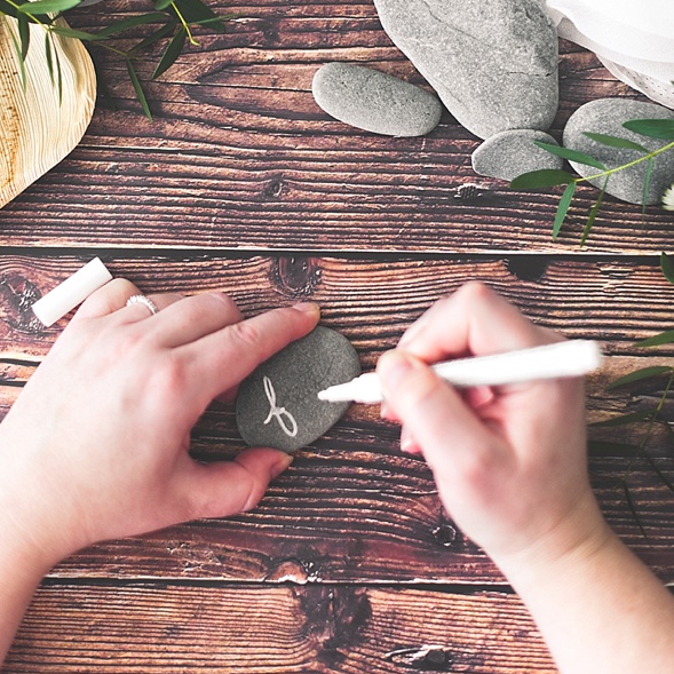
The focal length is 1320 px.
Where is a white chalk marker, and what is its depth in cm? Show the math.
Location: (486, 370)
Opposite edges: (319, 395), (601, 354)
Apparent size = √((601 - 319)² + (395 - 354)²) = 285 px
Real size ≈ 11.6 cm
Distance = focal length × real size / apparent size = 1320 × 11.6 / 285 = 53.7 cm
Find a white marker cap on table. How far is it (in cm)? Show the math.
Location: (71, 292)
Opposite edges: (37, 318), (104, 267)
Apparent size = √((104 - 37)² + (318 - 267)²) = 84 px
Real size ≈ 4.4 cm
Distance = focal length × real size / apparent size = 1320 × 4.4 / 84 = 69.1 cm
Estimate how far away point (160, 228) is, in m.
0.693
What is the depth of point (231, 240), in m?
0.691
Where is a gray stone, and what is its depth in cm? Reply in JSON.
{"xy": [469, 30], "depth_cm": 67.9}
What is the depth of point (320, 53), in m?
0.700
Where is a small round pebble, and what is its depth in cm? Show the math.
Location: (374, 100)
Opposite edges: (312, 80), (439, 120)
Apparent size = √((439 - 312)² + (120 - 80)²) = 133 px
Real size ≈ 6.9 cm
Distance = focal length × real size / apparent size = 1320 × 6.9 / 133 = 68.5 cm
